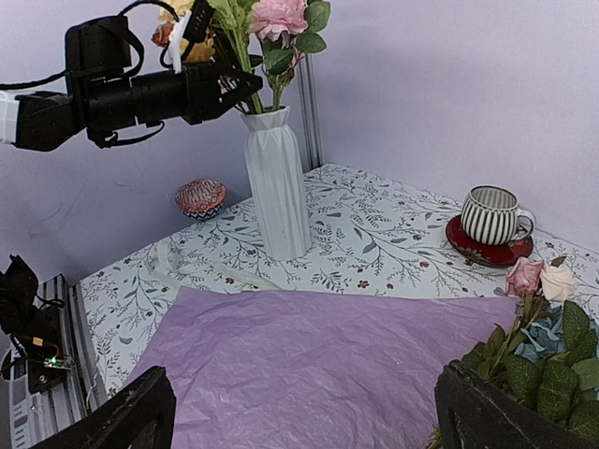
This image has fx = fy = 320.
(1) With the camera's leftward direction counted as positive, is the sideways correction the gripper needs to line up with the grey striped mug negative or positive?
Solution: negative
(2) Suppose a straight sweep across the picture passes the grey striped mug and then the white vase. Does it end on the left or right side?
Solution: left
